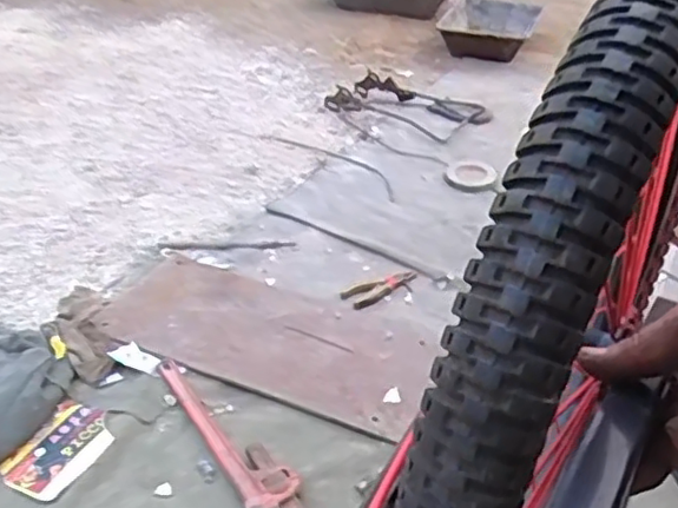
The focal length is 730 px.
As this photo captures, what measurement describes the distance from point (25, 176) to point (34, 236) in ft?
0.909

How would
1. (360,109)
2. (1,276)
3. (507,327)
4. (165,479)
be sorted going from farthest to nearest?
(360,109) > (1,276) > (165,479) > (507,327)

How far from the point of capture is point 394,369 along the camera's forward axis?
114.0 cm

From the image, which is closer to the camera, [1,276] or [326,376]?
[326,376]

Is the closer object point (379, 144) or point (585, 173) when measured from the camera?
point (585, 173)

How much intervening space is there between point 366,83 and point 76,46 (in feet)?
3.471

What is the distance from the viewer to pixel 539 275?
27.4 centimetres

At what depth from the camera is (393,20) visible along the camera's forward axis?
9.067 ft

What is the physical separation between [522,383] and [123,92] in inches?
86.65

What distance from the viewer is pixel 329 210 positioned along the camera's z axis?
1.631 m

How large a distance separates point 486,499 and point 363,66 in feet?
7.273

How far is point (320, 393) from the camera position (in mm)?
1107

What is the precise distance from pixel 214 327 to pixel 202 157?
0.746 metres

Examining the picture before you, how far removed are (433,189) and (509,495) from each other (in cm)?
143.2

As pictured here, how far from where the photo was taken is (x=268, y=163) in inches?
73.02

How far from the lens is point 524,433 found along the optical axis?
27.2 cm

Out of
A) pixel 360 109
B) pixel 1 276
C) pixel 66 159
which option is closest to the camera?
pixel 1 276

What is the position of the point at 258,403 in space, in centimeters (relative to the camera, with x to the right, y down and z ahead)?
(-12.1, 22.7, 108.5)

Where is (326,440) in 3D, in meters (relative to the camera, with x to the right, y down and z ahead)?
(-0.019, 0.274, 1.047)

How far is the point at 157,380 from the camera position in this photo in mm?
1125

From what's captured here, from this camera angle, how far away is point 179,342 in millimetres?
1214

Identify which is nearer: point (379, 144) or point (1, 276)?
point (1, 276)

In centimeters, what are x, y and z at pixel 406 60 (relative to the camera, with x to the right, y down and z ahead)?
(22.2, -62.2, 247.8)
